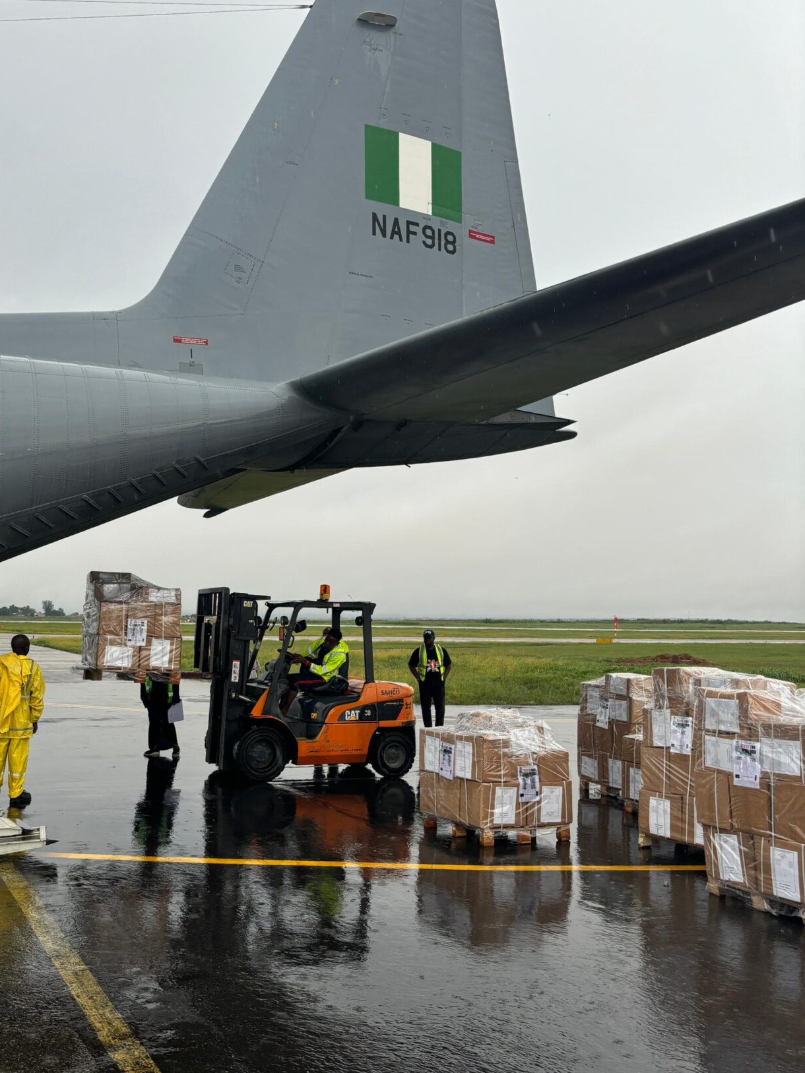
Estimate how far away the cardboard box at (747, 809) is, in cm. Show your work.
Edge pixels: (767, 779), (767, 833)
True span ≈ 38.6 cm
Apparent span = 833 − 779 = 54 px
Focal length ≈ 950 px
Distance = focal length × true span ÷ apparent span = 950 × 38.6 ÷ 54 = 679.1 cm
